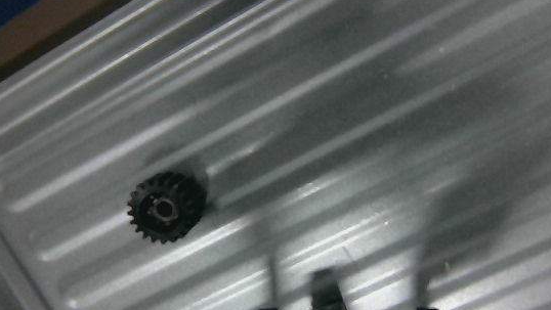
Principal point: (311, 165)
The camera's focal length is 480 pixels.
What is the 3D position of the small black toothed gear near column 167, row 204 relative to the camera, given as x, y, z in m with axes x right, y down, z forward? (-0.046, 0.012, 0.151)
